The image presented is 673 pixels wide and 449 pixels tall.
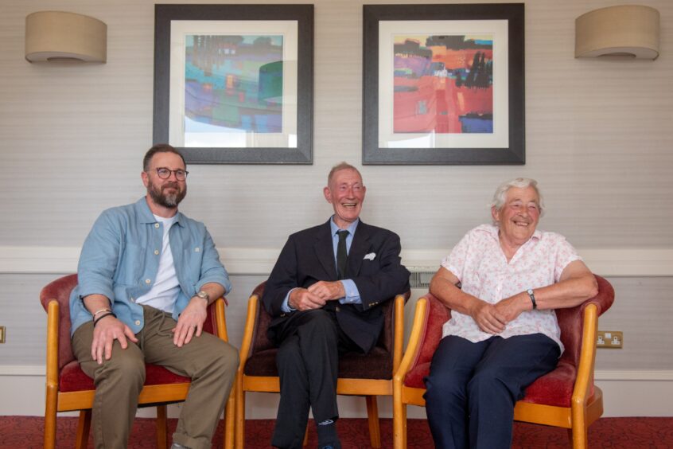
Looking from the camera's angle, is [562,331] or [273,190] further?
[273,190]

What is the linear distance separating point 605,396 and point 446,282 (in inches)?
56.7

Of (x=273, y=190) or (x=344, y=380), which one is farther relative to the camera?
(x=273, y=190)

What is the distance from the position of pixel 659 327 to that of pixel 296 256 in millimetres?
2062

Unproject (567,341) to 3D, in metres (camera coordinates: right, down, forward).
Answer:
(0.94, 0.48, 2.63)

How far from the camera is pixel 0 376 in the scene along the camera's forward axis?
359 cm

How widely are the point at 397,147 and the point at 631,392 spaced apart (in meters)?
1.85

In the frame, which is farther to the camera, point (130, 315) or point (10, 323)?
point (10, 323)

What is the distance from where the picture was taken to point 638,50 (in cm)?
340

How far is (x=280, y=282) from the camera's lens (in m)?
3.01

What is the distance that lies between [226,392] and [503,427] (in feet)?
3.47

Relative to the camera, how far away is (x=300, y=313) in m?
2.84

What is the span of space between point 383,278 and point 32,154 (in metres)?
2.14

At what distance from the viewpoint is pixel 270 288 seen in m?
2.99

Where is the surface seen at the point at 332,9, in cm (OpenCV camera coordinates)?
(-2, -119, 362)

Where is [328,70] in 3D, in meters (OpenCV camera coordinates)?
(-0.05, -0.86, 3.62)

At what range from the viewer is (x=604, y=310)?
8.20 feet

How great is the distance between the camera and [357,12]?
362 cm

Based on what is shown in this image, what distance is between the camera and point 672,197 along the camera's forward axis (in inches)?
141

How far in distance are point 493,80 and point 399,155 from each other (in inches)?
25.9

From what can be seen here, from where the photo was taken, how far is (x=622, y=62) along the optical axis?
3.58m
